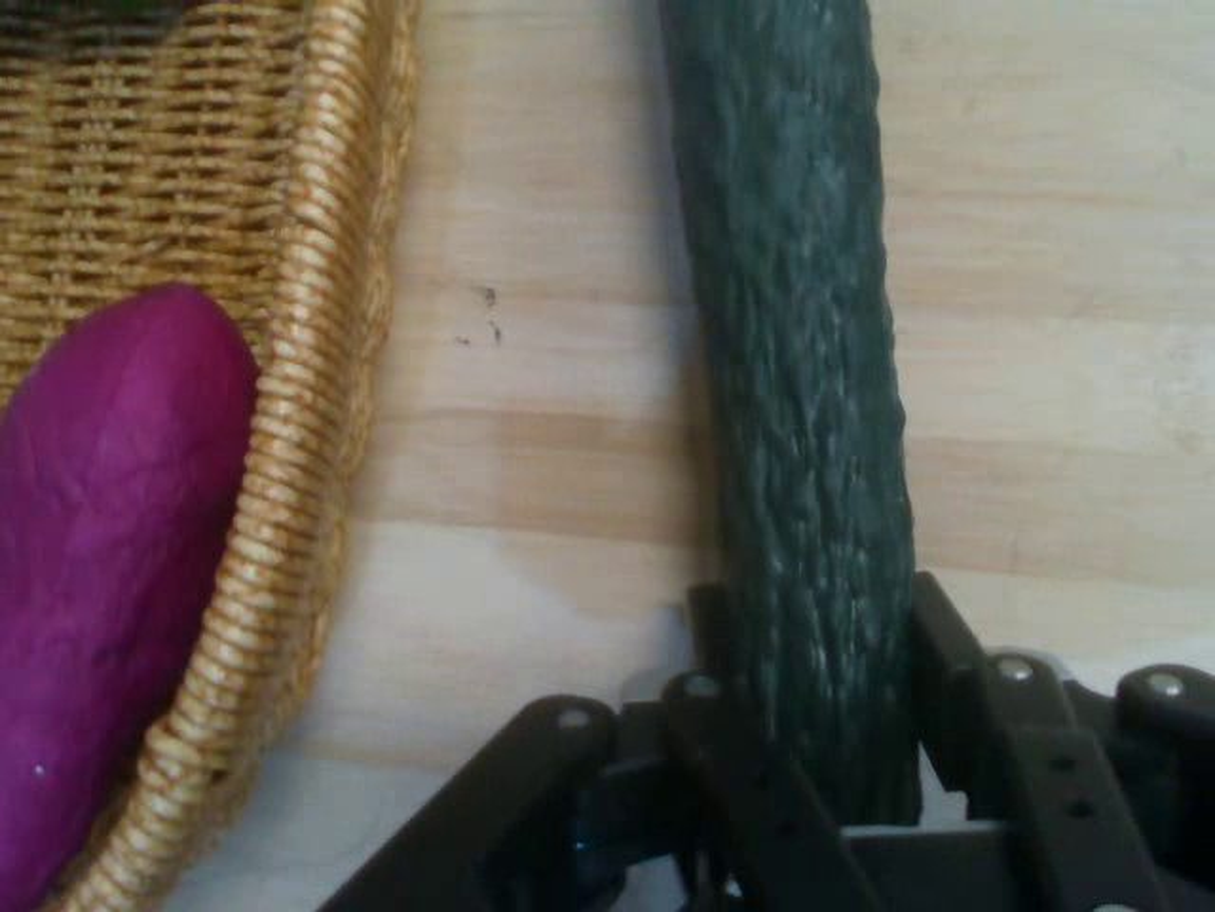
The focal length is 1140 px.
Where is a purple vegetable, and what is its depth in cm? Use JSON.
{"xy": [114, 551], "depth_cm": 18.6}
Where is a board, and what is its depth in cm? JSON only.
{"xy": [532, 477], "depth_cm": 22.7}
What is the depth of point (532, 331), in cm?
23.2
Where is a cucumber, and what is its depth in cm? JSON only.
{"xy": [796, 379], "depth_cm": 17.0}
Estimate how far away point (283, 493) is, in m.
0.18
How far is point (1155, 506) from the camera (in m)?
0.21
